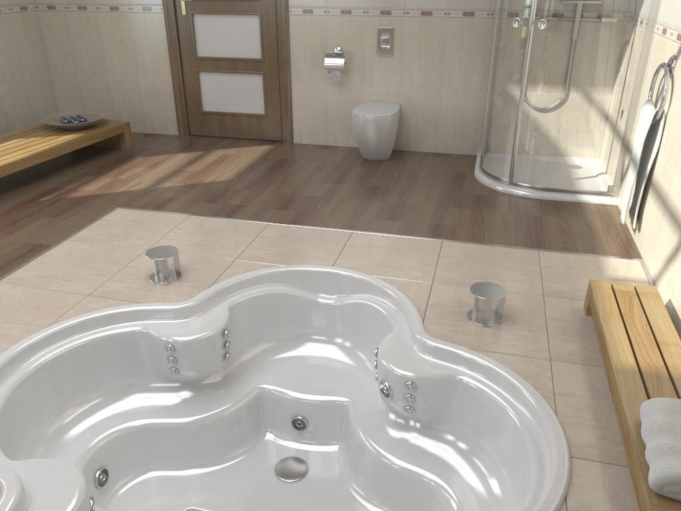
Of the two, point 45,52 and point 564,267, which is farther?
point 45,52

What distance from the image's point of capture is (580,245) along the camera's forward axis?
3.14 m

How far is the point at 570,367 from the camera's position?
2.18 m

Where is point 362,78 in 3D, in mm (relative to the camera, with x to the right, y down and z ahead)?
(170, -1387, 4634)

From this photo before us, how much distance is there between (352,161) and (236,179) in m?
0.93

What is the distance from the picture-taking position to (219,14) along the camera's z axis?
4733 millimetres

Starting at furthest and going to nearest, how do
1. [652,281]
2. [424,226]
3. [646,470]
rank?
[424,226] → [652,281] → [646,470]

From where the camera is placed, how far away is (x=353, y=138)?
4858mm

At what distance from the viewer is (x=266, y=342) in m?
2.91

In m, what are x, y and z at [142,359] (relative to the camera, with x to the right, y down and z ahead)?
(-0.87, 0.46, 2.58)

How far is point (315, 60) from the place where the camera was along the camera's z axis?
466 centimetres

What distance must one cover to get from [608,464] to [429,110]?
3.35 meters

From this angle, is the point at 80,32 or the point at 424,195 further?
the point at 80,32

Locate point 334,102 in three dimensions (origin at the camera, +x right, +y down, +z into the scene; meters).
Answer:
(-0.05, -1.24, 4.77)

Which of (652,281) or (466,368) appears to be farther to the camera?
(652,281)

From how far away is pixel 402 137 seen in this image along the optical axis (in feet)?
15.6

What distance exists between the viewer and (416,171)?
14.1ft

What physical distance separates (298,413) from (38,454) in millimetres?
1054

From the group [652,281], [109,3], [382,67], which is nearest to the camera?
[652,281]

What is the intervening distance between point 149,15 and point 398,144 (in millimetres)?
2308

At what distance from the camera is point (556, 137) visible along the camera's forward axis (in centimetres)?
363

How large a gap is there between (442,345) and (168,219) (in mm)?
1930

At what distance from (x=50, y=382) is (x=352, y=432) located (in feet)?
4.08
